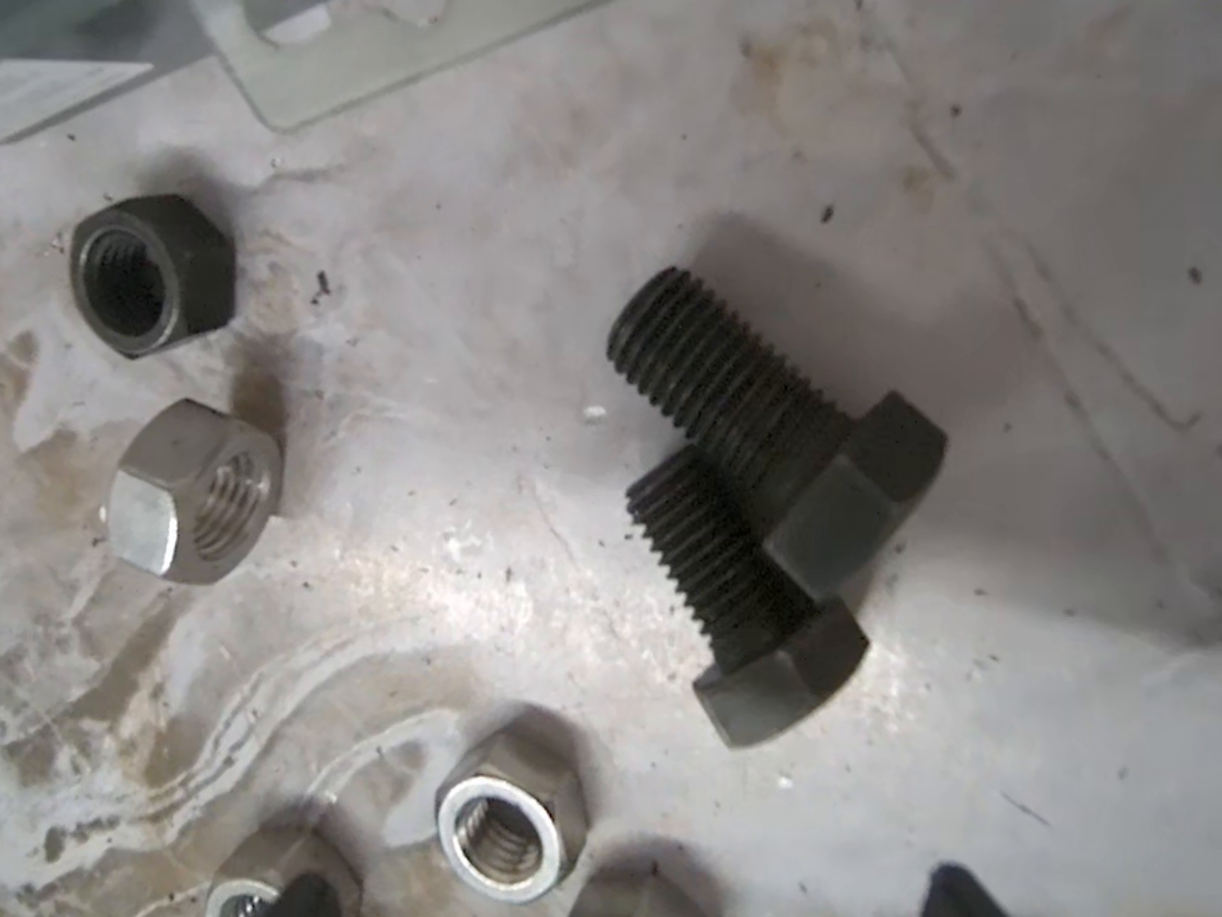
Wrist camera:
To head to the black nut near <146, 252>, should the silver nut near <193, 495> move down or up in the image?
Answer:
up
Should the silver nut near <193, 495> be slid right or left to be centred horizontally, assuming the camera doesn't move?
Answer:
right
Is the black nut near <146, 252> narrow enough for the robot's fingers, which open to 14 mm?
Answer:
No
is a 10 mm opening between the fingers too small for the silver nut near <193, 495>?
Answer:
Yes
